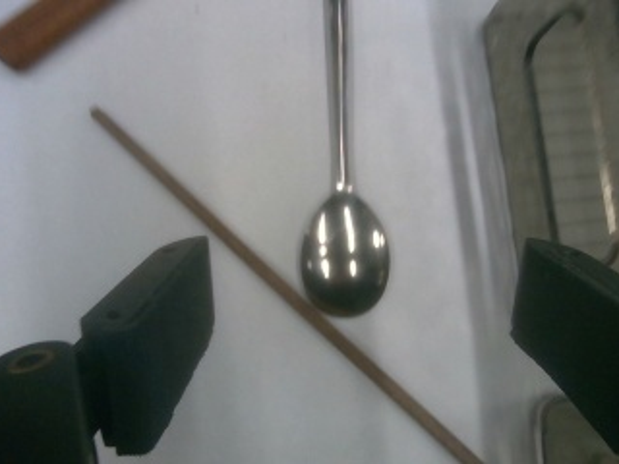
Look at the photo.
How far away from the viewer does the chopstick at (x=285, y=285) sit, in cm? 17.8 centimeters
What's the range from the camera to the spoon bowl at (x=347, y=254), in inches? 7.0 inches
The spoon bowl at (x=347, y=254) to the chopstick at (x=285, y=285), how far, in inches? 1.2 inches
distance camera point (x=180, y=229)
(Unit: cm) 17.9 centimeters
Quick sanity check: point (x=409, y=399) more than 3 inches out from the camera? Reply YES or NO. YES
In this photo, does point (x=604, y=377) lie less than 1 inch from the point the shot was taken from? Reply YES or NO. NO
